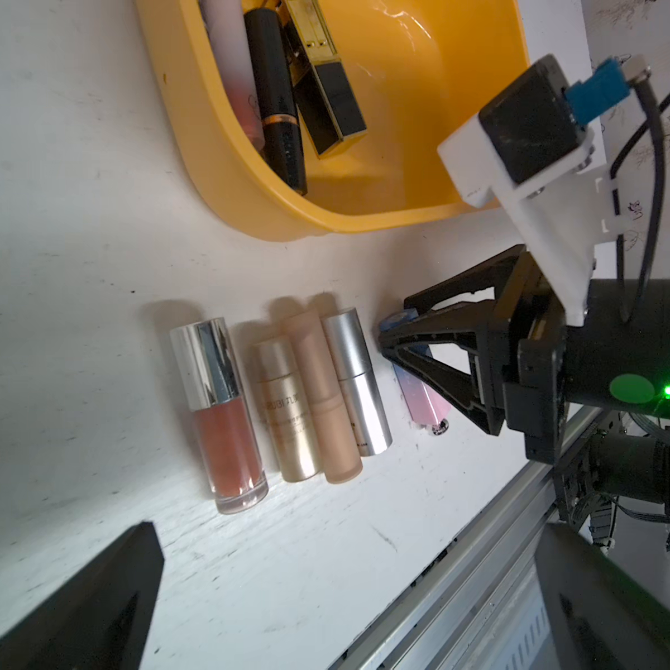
Query: Would shifting the red gloss tube at column 224, row 417 to the right, in the camera's view, reduce its clearance from the lipstick?
Result: Yes.
Query: To line the lipstick up vertically with the gold tube at column 285, row 417 in the picture, must the lipstick slide to the right?
Result: No.
Query: After a horizontal mirror of the image, is the red gloss tube at column 224, row 417 found to the right or left of the silver tube at column 358, row 383?
Result: Right.
